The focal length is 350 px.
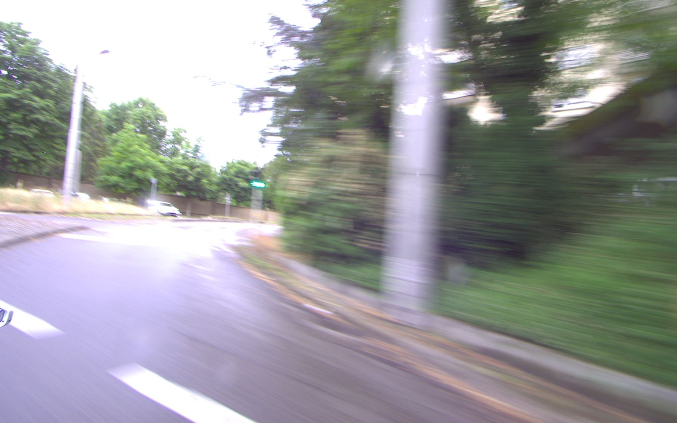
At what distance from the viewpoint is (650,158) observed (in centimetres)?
474

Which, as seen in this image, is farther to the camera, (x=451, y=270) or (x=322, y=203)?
(x=322, y=203)

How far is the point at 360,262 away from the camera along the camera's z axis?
600 cm

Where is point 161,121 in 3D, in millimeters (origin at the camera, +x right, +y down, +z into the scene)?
(-32131, -17264, 62645)

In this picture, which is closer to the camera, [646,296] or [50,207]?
[646,296]

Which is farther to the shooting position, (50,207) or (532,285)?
(50,207)

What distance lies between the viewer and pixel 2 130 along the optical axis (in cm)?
2848

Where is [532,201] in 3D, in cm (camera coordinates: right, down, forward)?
(283, -28, 512)

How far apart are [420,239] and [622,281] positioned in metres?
2.23

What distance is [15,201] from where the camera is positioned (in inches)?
646

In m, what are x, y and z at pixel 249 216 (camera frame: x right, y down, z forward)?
(-13.52, -0.56, 52.07)

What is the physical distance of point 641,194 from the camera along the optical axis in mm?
4920

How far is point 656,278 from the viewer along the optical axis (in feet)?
11.2

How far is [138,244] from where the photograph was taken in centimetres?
1004

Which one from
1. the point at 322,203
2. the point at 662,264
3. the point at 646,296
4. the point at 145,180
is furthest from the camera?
the point at 145,180

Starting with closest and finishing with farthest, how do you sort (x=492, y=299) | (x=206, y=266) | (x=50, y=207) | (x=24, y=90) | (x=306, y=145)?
1. (x=492, y=299)
2. (x=306, y=145)
3. (x=206, y=266)
4. (x=50, y=207)
5. (x=24, y=90)

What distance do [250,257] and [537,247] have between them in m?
7.14

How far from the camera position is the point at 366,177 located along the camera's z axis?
6.51 metres

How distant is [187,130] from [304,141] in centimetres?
6417

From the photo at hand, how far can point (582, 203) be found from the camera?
612 centimetres

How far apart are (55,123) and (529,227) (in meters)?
39.4

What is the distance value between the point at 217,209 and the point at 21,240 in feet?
136

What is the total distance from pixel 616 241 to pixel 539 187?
1340 mm
